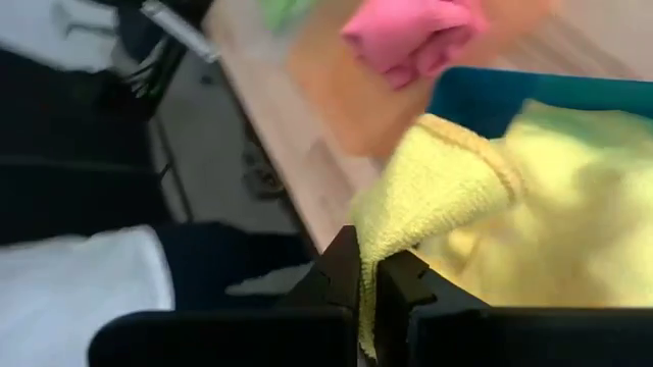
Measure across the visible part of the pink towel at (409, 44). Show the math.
Physical size ≈ 12.1 cm
Edges: (350, 44), (464, 44)
Size in the image = 464 - 350 = 114 px
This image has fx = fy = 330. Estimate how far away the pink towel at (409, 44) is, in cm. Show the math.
Distance = focal length × physical size / size in the image = 330 × 12.1 / 114 = 35.0 cm
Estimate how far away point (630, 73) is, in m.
0.27
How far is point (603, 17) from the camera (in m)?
0.28
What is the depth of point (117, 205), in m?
2.06
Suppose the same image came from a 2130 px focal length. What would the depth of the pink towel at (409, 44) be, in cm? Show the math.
Distance = focal length × physical size / size in the image = 2130 × 12.1 / 114 = 226.1 cm
